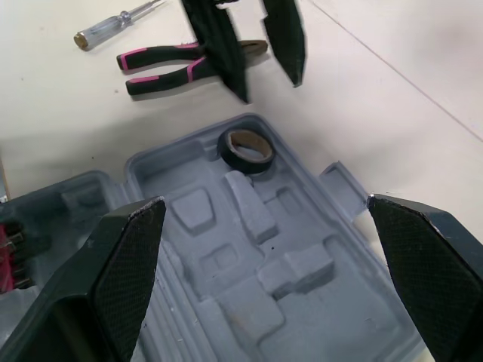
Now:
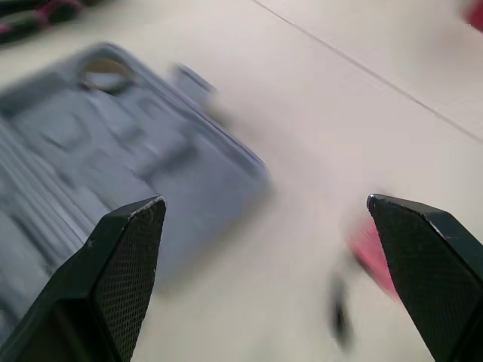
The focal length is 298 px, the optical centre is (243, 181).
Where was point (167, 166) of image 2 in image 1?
[302, 287]
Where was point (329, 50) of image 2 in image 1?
out of view
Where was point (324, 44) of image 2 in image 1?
out of view
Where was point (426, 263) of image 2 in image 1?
on the gripper
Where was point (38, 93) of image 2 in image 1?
[174, 157]
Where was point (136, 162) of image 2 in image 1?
[269, 274]
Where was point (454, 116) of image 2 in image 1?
out of view
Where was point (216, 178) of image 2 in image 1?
[364, 324]
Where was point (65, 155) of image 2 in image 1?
[191, 242]
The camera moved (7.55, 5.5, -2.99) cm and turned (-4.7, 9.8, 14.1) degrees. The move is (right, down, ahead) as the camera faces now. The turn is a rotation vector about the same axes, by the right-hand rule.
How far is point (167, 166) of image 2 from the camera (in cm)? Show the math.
In image 1: (302, 287)
Lens distortion: small
Corrected for the turn = (302, 287) rotated by (4.7, -9.8, -14.1) degrees = (270, 248)
Shift in x = 270 - 167 = 103 px
Pixels from centre = 270 - 243 = 27 px
Depth = (focal length · move right - pixels from centre · move ahead) / shift = (298 · 7.55 - 27 · (-2.99)) / 103 = (2249.9 - (-80.73)) / 103 = 2330.63 / 103 = 22.6 cm
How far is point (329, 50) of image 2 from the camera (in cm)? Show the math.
In image 1: out of view, so can't triangulate
Depth ≈ 32.3 cm
